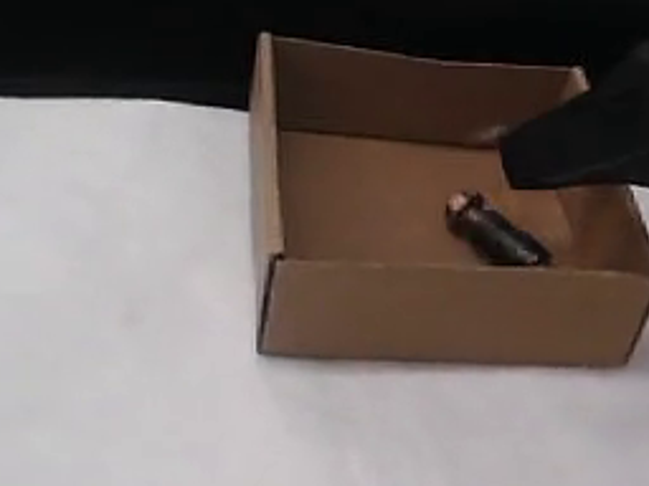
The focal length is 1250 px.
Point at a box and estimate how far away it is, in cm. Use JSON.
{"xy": [366, 137], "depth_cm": 58.9}
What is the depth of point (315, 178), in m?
0.56
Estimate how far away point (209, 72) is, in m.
0.64
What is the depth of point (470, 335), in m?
0.48
